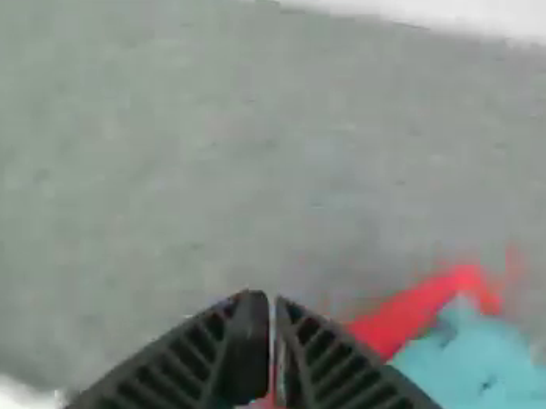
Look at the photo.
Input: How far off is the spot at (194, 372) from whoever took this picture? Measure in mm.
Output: Roughly 113 millimeters.
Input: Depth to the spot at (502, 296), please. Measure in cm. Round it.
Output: Roughly 39 centimeters.
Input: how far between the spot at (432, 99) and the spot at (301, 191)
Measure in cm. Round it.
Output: Roughly 13 centimeters.
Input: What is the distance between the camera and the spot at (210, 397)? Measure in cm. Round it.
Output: Roughly 10 centimeters.
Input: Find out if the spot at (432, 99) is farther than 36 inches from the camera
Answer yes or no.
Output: No.
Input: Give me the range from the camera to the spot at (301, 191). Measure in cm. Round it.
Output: Roughly 40 centimeters.
